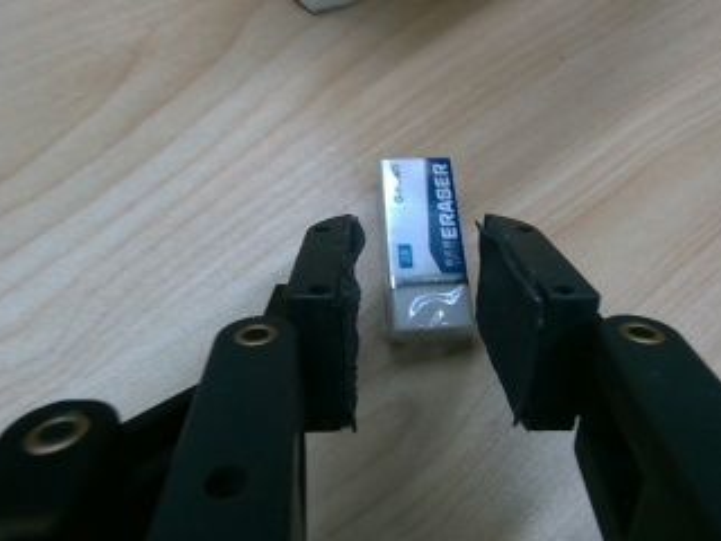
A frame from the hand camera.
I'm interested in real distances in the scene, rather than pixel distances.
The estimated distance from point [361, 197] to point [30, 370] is 8.5 cm.
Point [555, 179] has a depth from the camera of 13.0 cm.
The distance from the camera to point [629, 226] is 12.4 cm.
